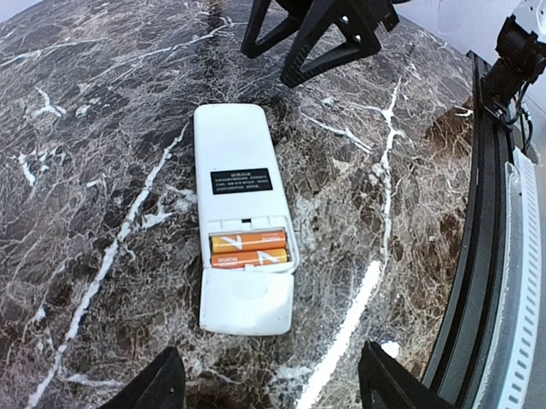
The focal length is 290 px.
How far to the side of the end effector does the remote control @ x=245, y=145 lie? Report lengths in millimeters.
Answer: 17 millimeters to the left
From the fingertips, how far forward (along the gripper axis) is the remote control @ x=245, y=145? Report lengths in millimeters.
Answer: 131 millimeters
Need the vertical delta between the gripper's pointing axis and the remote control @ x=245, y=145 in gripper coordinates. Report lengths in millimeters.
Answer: 45 millimeters up
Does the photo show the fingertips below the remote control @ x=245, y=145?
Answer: yes
